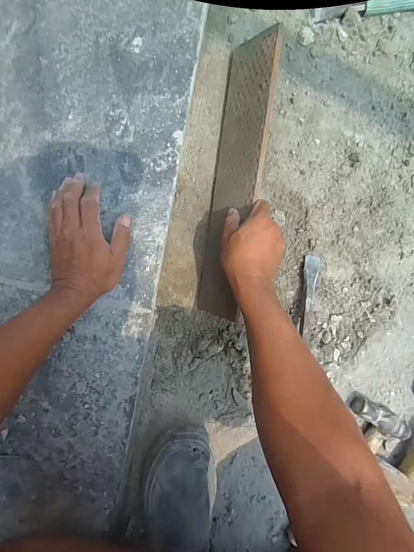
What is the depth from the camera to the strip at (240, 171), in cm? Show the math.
Opposite edges: (261, 32), (217, 317)
Real size parallel to the image plane ≈ 42.0 cm
Size in the image = sqrt((261 - 217)^2 + (317 - 32)^2) = 288 px
Focal length ≈ 320 px
Distance from the camera = focal length * real size / size in the image = 320 * 42.0 / 288 = 46.7 cm
